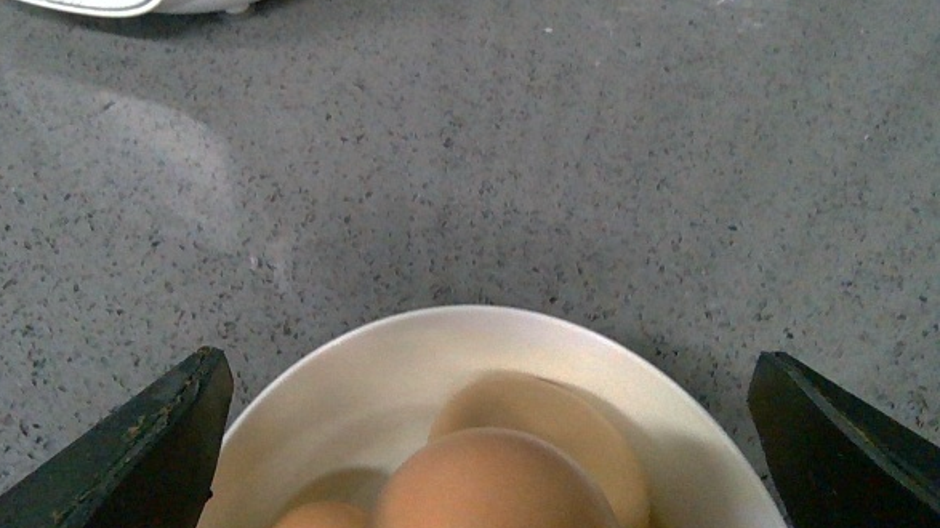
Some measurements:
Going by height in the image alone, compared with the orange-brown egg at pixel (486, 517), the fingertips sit higher.
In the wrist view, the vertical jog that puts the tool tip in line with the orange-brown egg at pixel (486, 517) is 4 millimetres down.
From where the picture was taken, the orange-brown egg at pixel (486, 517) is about 82 millimetres away.
